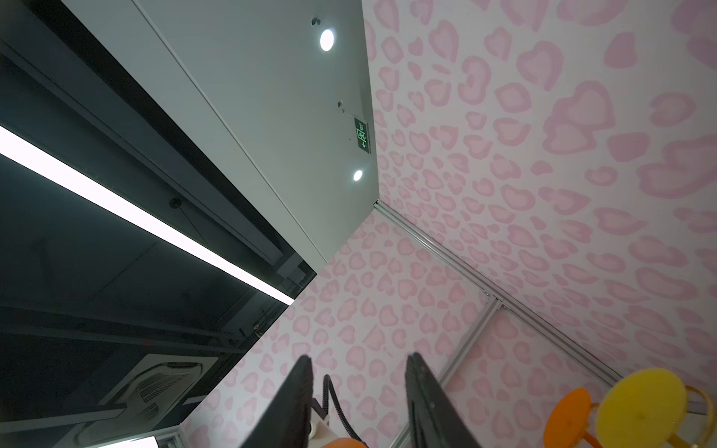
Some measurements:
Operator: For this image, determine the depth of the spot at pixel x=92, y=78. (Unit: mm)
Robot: 1369 millimeters from the camera.
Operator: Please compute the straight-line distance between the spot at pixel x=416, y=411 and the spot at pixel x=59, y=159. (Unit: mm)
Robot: About 1682 millimeters, straight-line.
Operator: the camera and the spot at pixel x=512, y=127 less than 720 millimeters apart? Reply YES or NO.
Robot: YES
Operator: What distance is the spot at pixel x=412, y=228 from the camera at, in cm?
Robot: Looks like 99.3 centimeters.
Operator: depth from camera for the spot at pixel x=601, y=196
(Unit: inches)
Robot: Roughly 16.5 inches from the viewpoint.
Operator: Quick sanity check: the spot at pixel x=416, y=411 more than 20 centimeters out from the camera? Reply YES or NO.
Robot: NO
